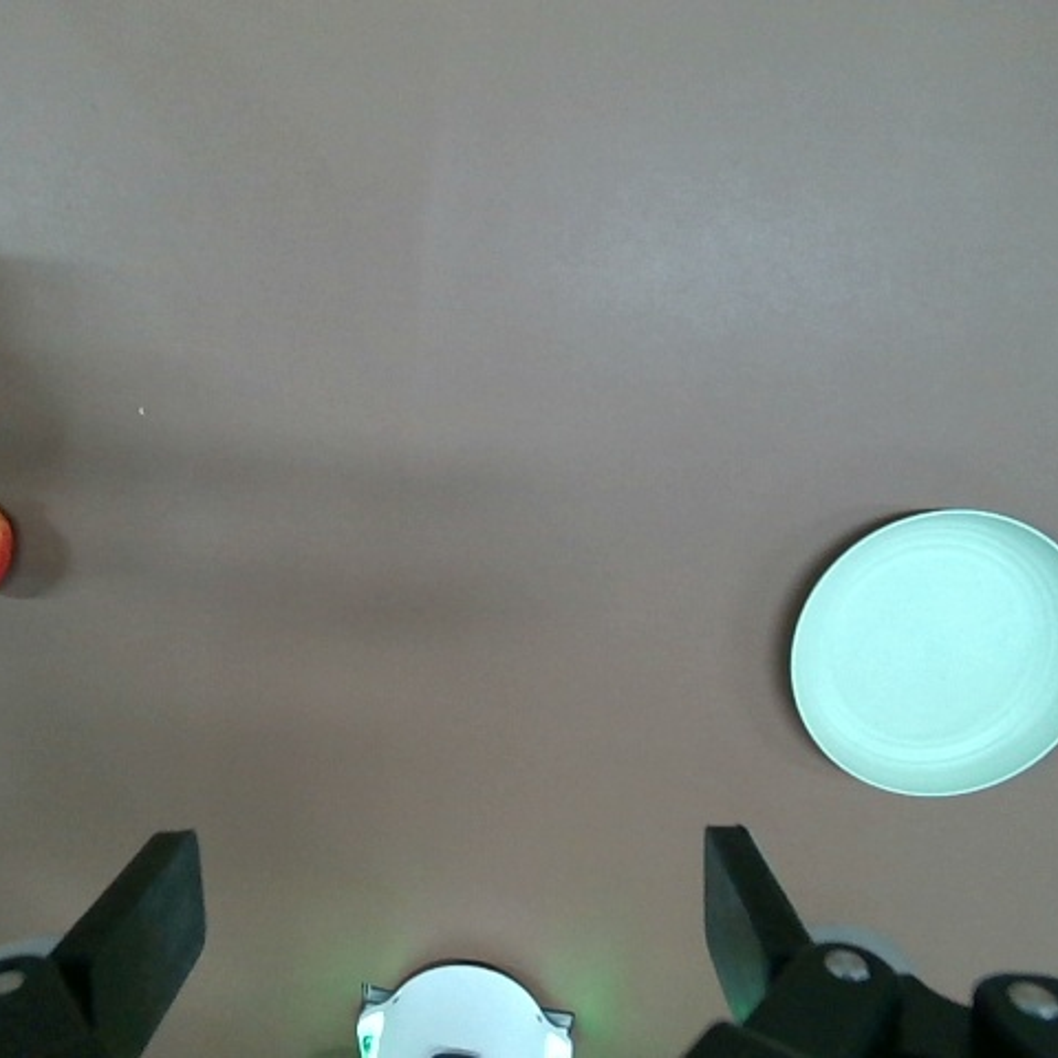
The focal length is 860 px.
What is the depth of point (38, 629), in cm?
68.6
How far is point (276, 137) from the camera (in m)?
0.594
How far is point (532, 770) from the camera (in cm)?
68.5
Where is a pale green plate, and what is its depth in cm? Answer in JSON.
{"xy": [948, 640], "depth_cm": 63.5}
